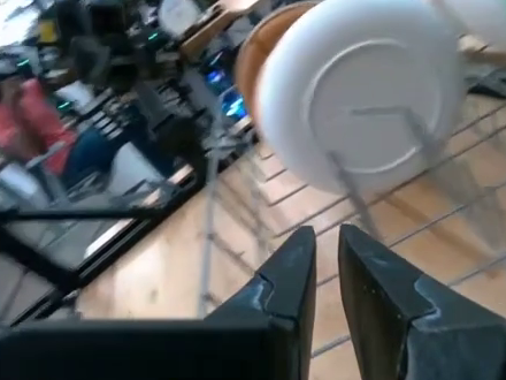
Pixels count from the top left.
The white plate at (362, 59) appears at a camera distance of 32 cm.
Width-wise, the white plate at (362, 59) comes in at 19 cm.
